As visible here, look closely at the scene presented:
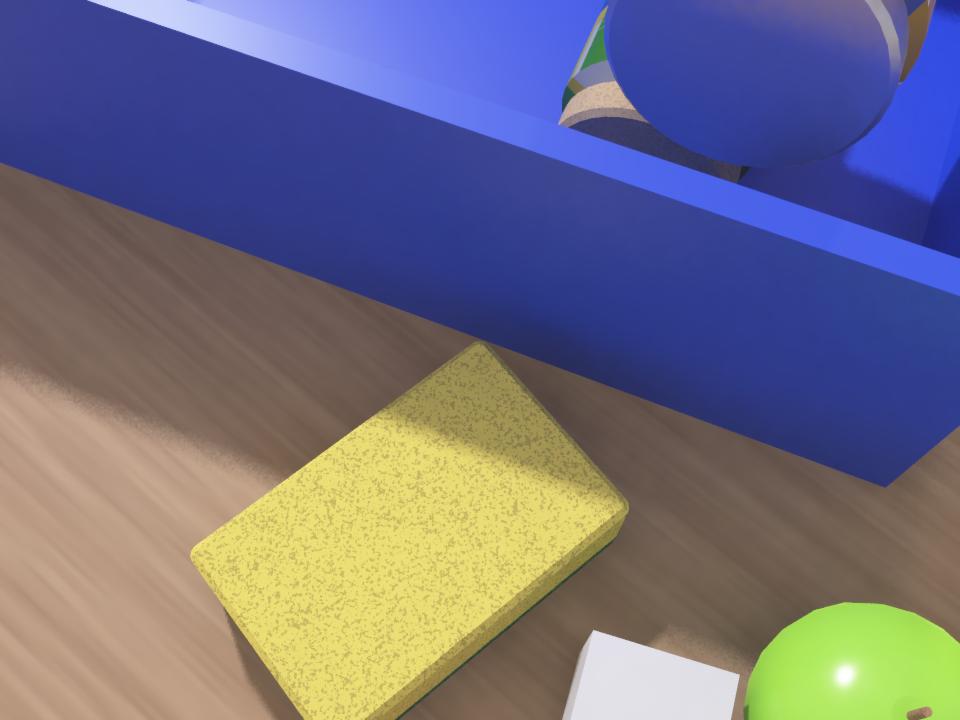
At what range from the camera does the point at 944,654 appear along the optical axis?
283mm

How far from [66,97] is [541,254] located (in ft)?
0.517

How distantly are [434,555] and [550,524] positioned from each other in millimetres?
35

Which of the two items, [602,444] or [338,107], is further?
[602,444]

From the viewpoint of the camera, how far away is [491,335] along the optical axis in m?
0.374

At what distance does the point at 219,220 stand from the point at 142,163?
0.104 feet

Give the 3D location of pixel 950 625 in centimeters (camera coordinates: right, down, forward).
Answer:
(14.8, 8.3, 34.2)

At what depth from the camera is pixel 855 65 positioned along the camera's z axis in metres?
0.265

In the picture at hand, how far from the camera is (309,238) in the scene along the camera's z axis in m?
0.362

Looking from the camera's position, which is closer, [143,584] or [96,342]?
[143,584]

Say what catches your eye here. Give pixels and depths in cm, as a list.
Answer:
- sponge (411, 542): 31.4 cm

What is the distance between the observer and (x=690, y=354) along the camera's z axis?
0.330 m

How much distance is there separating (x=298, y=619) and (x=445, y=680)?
5.4 centimetres

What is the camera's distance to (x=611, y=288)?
1.028 ft

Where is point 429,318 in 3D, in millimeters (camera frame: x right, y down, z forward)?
(-18, -15, 381)

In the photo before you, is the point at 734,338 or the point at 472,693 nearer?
the point at 734,338

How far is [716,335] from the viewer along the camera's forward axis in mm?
314

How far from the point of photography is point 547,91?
1.376 ft
